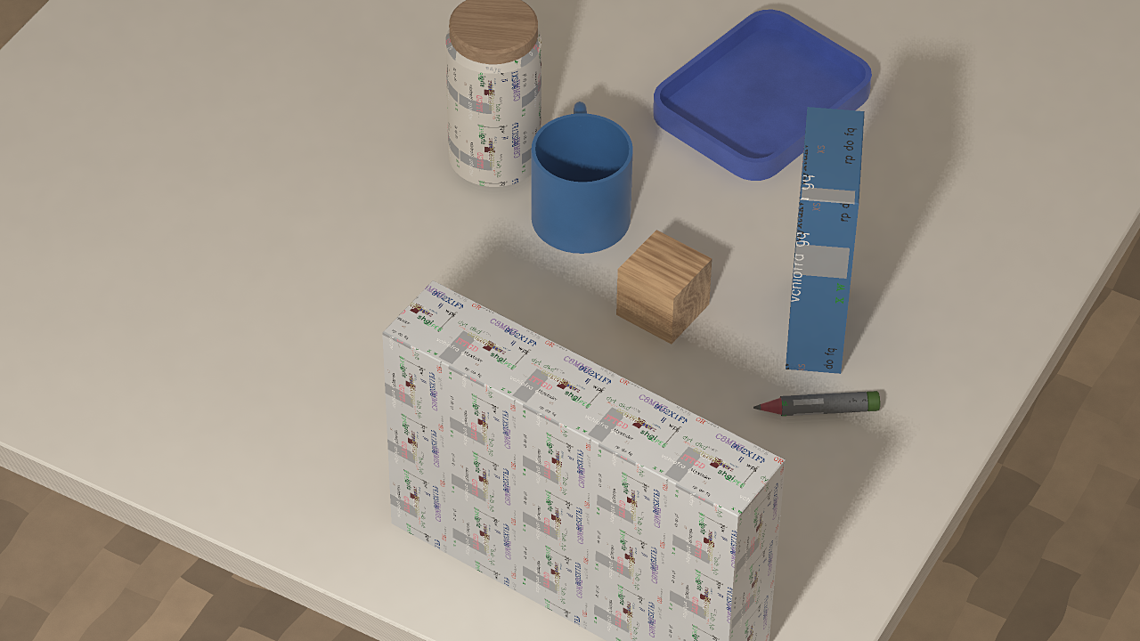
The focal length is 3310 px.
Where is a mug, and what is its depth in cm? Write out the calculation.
Location: (582, 182)
Edge pixels: (581, 253), (583, 102)
Size in pixels = √((583 - 581)² + (253 - 102)²) = 151 px
Real size ≈ 12.0 cm
Distance from the camera = focal length × real size / size in pixels = 3310 × 12.0 / 151 = 263.0 cm
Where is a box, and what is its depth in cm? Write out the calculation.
Location: (575, 481)
Edge pixels: (385, 392), (773, 589)
Size in pixels = √((773 - 385)² + (589 - 392)²) = 435 px
Real size ≈ 30.1 cm
Distance from the camera = focal length × real size / size in pixels = 3310 × 30.1 / 435 = 229.0 cm
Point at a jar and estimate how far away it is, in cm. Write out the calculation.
Location: (492, 90)
Edge pixels: (447, 93), (541, 93)
Size in pixels = 541 - 447 = 94 px
Real size ≈ 7.3 cm
Distance from the camera = focal length × real size / size in pixels = 3310 × 7.3 / 94 = 257.1 cm
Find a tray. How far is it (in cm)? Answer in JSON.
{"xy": [759, 93], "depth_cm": 271.7}
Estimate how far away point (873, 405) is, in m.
2.480
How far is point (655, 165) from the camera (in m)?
2.664
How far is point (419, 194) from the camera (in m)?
2.639
